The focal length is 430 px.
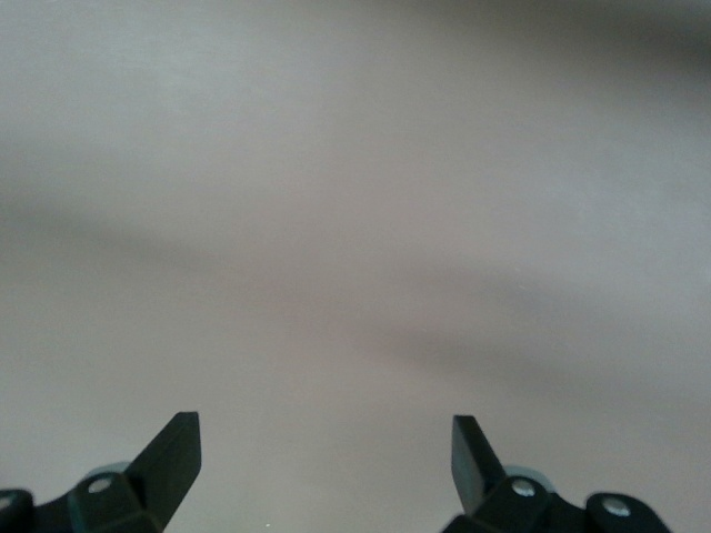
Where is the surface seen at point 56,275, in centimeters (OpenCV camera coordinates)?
(-37.2, 0.9, 52.4)

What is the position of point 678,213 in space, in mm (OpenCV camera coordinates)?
(370, -63, 492)

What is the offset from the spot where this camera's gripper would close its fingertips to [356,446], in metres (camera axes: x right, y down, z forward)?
(0.008, 0.178, 0.405)

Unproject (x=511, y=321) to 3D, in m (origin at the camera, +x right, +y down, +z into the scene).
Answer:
(0.188, 0.065, 0.526)

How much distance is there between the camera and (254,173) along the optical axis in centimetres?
49.2

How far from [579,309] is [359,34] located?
1.335ft

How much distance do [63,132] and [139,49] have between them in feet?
0.43

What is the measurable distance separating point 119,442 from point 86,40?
0.50 metres

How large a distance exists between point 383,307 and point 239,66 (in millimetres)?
318

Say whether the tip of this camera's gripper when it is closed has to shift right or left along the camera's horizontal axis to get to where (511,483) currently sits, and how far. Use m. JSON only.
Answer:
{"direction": "right", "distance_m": 0.049}

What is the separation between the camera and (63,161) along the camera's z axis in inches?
19.40

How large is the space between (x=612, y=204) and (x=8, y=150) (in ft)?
2.29

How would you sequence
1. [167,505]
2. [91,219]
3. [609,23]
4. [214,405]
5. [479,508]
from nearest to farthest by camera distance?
[479,508] → [167,505] → [609,23] → [91,219] → [214,405]

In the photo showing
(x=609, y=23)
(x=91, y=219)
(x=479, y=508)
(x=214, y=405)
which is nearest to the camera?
(x=479, y=508)

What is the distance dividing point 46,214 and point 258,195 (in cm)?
25.7

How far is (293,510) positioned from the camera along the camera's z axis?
594 mm

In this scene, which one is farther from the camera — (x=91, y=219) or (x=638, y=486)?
(x=638, y=486)

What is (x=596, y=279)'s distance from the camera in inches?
20.14

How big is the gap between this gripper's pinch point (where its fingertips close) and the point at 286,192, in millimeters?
370

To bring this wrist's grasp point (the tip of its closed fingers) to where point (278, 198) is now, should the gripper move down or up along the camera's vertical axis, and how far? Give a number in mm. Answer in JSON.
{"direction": "up", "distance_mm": 141}

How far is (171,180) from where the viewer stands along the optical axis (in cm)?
49.5

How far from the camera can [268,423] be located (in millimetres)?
564

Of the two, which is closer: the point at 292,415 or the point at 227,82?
the point at 227,82

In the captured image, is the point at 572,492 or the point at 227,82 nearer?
the point at 227,82

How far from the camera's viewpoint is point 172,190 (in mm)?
498

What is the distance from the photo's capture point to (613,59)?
456mm

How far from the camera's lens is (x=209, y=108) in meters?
0.48
